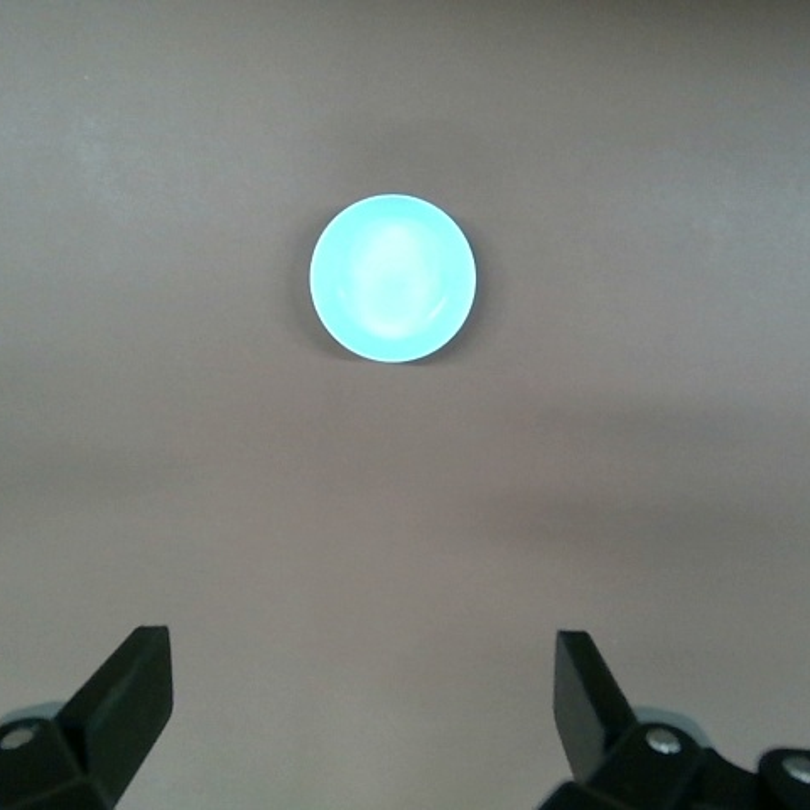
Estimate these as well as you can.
From where this photo was taken, how far away is the light blue bowl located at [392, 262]? around 19.9 inches
In the wrist-mounted camera's picture, how far above or below the tool's aim does the light blue bowl appear? 5.2 inches up
